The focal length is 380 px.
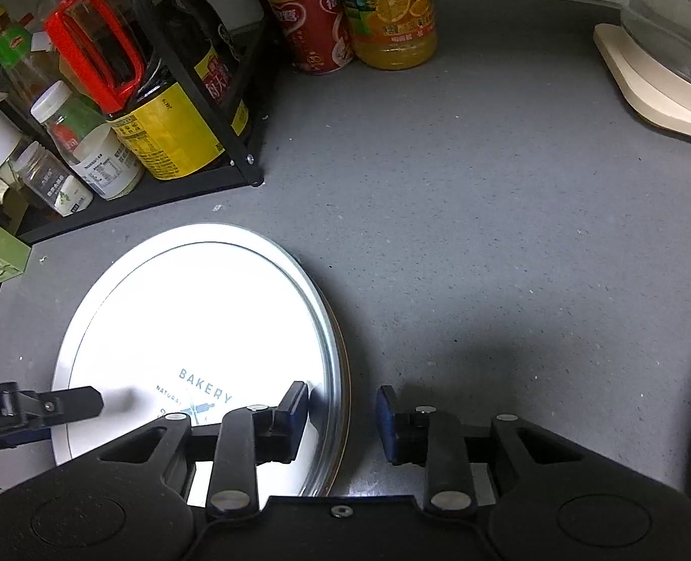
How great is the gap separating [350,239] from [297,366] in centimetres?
10.0

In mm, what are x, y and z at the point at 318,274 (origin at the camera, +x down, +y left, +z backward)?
(-4, 17, -228)

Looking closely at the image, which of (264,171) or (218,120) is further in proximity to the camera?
(264,171)

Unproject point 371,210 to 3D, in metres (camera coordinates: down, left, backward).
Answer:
(-0.045, -0.017, -0.240)

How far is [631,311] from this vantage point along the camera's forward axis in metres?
0.170

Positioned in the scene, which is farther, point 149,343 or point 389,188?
point 389,188

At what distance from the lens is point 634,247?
185 millimetres

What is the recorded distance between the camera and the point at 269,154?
0.947ft

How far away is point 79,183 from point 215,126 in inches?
8.27

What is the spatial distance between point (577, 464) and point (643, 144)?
28.9 cm

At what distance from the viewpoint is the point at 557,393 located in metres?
0.164

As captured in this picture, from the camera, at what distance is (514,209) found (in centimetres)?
21.7

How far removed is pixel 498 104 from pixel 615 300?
17.7 cm

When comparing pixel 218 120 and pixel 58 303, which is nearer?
pixel 218 120

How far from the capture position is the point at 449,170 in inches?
9.49

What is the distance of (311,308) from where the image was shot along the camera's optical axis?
16.1 centimetres

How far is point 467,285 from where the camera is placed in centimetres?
20.3

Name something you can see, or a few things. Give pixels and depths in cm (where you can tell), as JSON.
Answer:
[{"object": "orange juice bottle", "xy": [392, 20], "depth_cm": 25.3}, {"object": "black rack", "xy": [211, 181], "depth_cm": 26.8}, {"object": "larger plate", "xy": [79, 317], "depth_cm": 19.1}, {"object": "red can", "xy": [314, 25], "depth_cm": 27.6}, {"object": "smaller plate", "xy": [200, 332], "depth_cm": 18.4}, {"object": "cream-based glass appliance", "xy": [670, 65]}]
